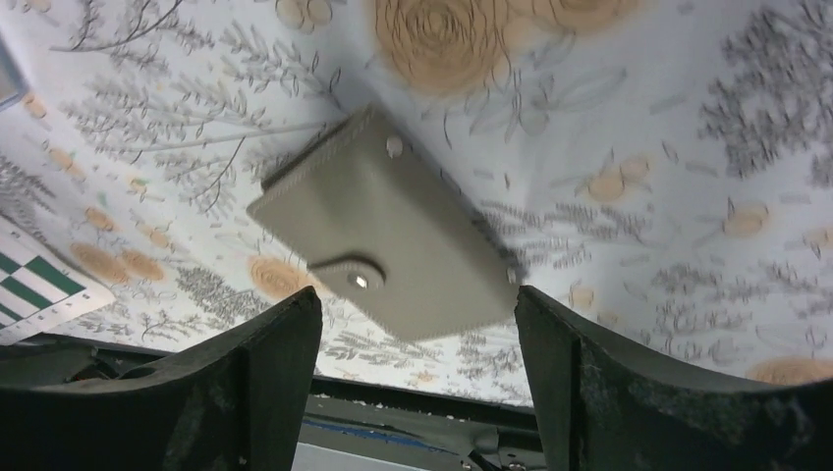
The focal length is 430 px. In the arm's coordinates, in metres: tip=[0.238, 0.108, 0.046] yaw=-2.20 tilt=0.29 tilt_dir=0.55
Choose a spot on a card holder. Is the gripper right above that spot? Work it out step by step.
Card holder: pixel (357, 205)
Spot straight below the gripper: (434, 247)
Offset right in the image ≈ -0.030 m
Offset up in the image ≈ 0.017 m
Image right, in the arm's axes = (cos(yaw), sin(yaw)) = (cos(-2.20), sin(-2.20)) = (-0.589, -0.808)
Image up, in the arm's axes = (-sin(yaw), cos(yaw)) = (0.808, -0.589)
Move = offset right × image right + offset up × image up = -0.030 × (-0.589, -0.808) + 0.017 × (0.808, -0.589) = (0.031, 0.014) m
Goal = tip + move = (0.238, 0.108) + (0.031, 0.014) = (0.269, 0.122) m
Length of the move = √(0.031² + 0.014²) = 0.034 m
Lined up (within 0.02 m)? 0.034 ≥ 0.02, so no
